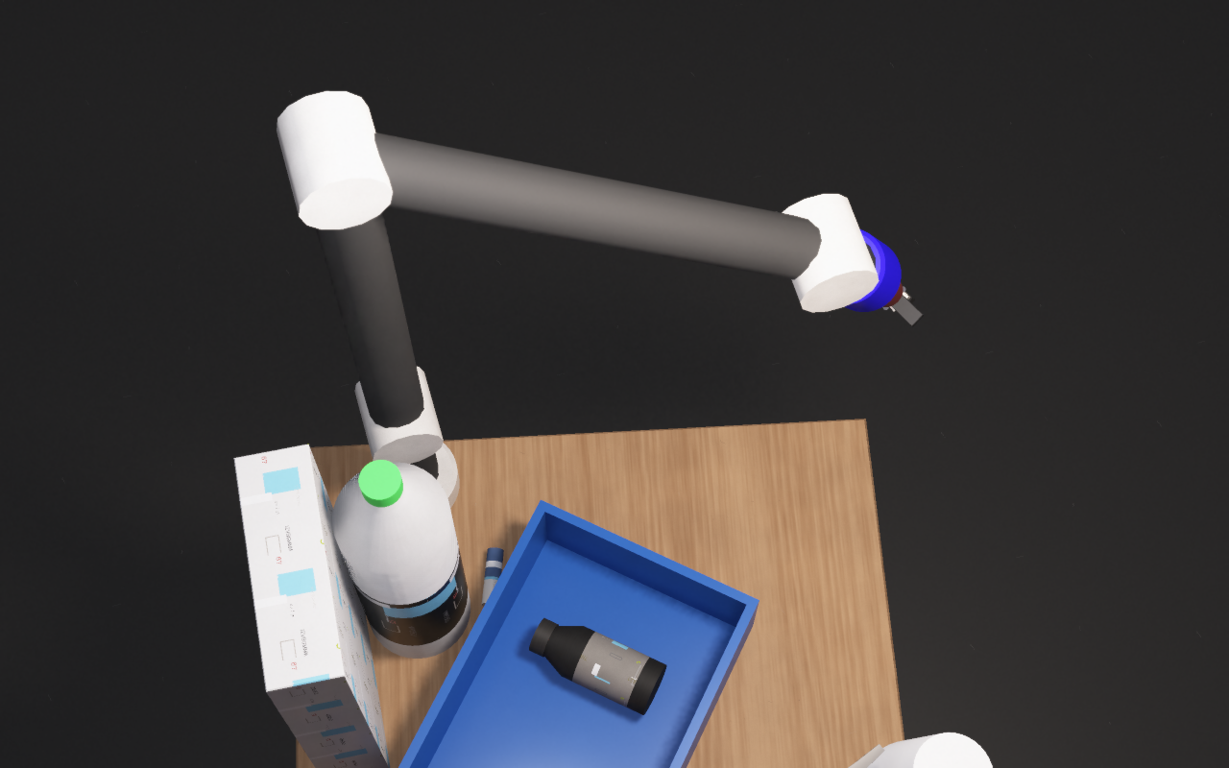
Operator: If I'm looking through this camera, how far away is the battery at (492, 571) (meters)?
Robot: 1.61 metres
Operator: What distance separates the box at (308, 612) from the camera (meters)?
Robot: 1.29 metres
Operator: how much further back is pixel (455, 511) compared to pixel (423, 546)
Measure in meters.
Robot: 0.27 metres
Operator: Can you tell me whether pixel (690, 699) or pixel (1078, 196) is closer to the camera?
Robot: pixel (690, 699)
